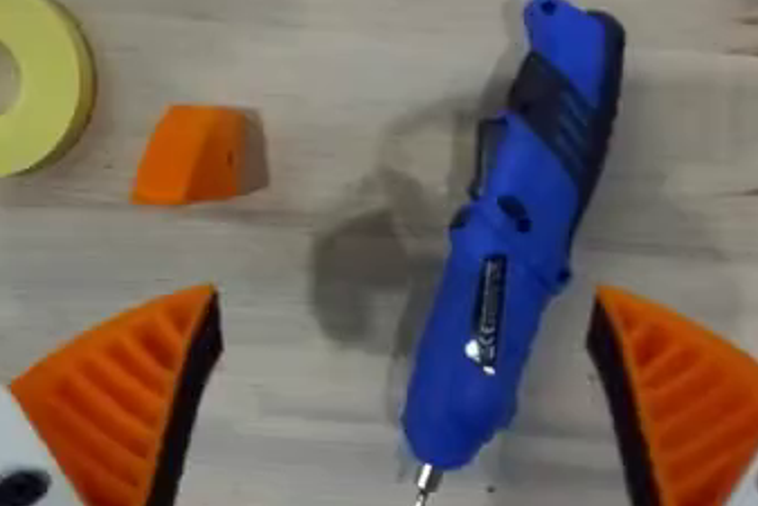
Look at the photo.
Operator: Can the hand, opened 30mm, get around the blue screwdriver? Write 1 for yes and 0 for no.
Robot: 0
Operator: How far into the scene is the blue screwdriver, counting from the camera, in mm?
Robot: The camera is 339mm from the blue screwdriver.
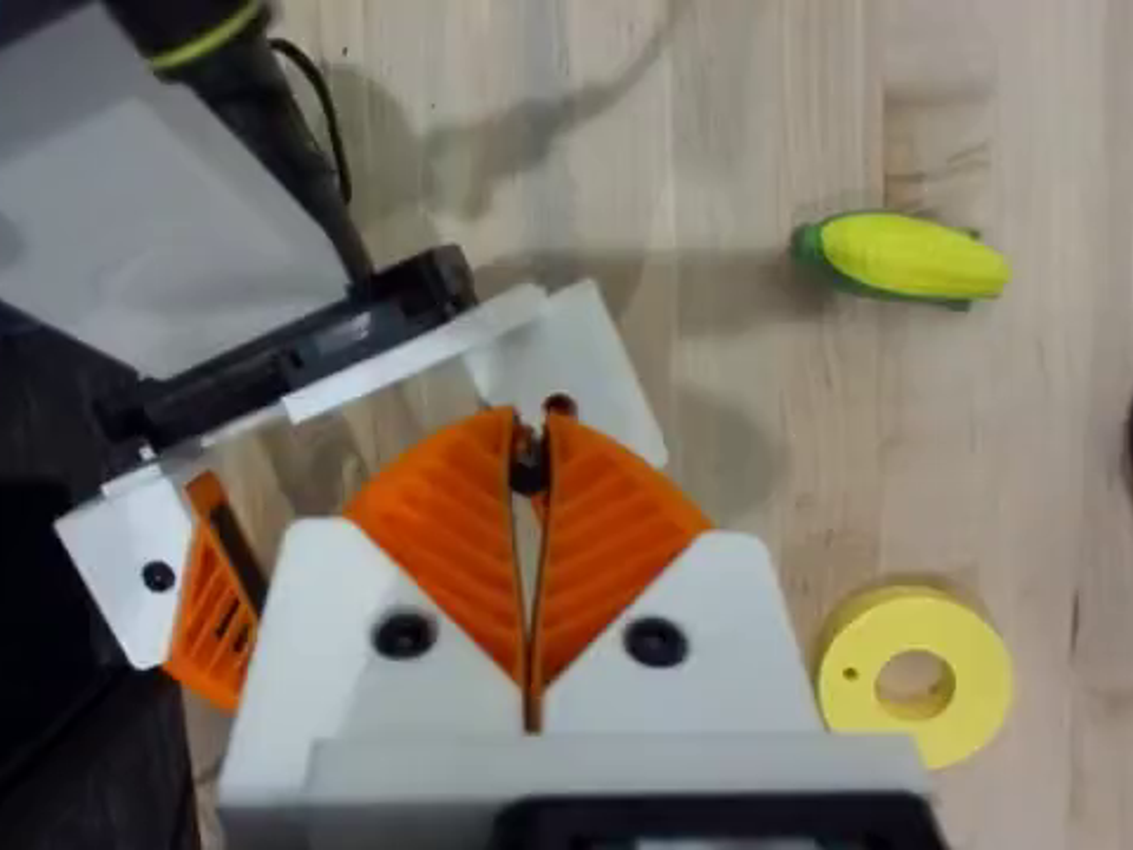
Operator: Can the hand, opened 85mm, get around the vegetable? Write 1 for yes and 0 for no.
Robot: 1
Operator: How far into the scene is the vegetable, counting from the camera, in mm?
Robot: The camera is 365mm from the vegetable.
